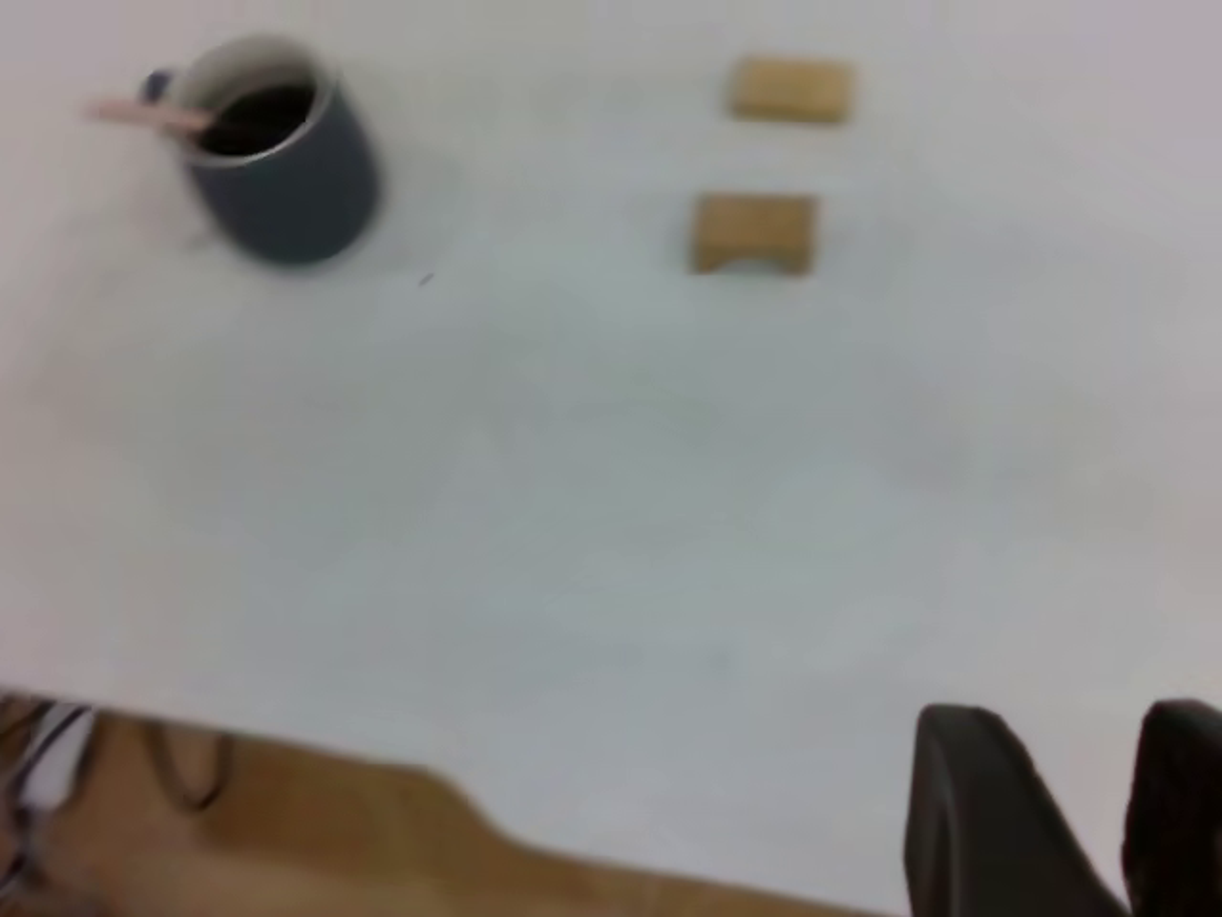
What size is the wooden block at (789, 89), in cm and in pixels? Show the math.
True span: about 6.0 cm
Edges: (734, 87), (850, 93)
Apparent span = sqrt((850 - 734)^2 + (93 - 87)^2) = 116 px
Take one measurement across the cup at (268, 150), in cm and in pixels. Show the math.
True span: about 8.2 cm
Edges: (198, 190), (348, 105)
Apparent span = sqrt((348 - 198)^2 + (190 - 105)^2) = 172 px
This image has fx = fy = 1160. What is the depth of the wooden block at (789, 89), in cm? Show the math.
Distance from the camera = focal length * true span / apparent span = 1160 * 6.0 / 116 = 60.0 cm
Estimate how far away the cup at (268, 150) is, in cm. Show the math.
Distance from the camera = focal length * true span / apparent span = 1160 * 8.2 / 172 = 55.3 cm
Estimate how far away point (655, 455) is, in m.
0.55
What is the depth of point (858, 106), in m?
0.61
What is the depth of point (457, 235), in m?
0.61
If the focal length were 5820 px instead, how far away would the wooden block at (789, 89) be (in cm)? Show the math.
Distance from the camera = focal length * true span / apparent span = 5820 * 6.0 / 116 = 301.0 cm
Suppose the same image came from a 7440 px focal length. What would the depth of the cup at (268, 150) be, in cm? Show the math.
Distance from the camera = focal length * true span / apparent span = 7440 * 8.2 / 172 = 354.7 cm
